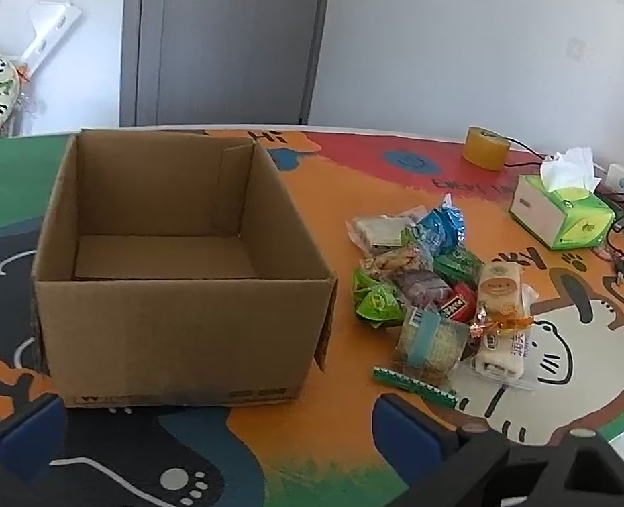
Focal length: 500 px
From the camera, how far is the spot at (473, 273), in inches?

17.1 inches.

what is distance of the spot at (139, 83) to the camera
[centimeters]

183.6 centimeters.

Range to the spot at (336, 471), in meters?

0.262 meters.

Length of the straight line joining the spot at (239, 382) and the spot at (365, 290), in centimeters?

14.5 centimeters.

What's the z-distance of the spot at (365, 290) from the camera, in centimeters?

37.8 centimeters.

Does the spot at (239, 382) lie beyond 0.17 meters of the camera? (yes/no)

Yes.

